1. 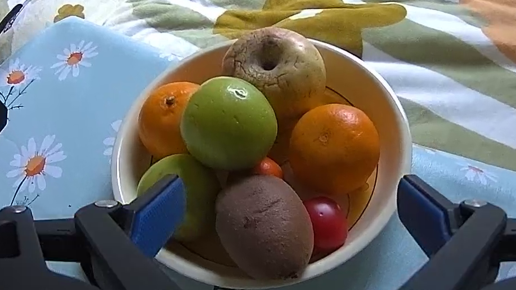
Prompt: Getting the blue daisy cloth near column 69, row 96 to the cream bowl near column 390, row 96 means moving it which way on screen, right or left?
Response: Right

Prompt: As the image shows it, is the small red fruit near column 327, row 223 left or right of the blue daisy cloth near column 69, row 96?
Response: Right

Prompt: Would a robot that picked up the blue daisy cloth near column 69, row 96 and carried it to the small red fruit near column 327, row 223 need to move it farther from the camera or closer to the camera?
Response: Closer

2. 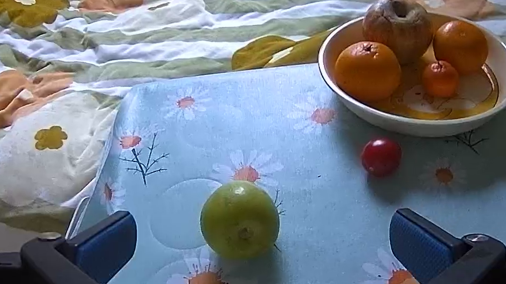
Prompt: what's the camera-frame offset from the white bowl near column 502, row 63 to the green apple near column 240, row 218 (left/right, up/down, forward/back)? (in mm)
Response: Left by 256 mm, down by 120 mm, back by 107 mm

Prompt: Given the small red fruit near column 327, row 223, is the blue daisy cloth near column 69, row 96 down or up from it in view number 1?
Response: Up

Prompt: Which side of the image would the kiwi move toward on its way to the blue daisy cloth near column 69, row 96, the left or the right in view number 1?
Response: Left

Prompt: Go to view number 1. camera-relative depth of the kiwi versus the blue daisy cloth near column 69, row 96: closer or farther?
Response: Closer

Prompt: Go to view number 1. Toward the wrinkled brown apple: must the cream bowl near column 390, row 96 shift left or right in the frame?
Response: Left

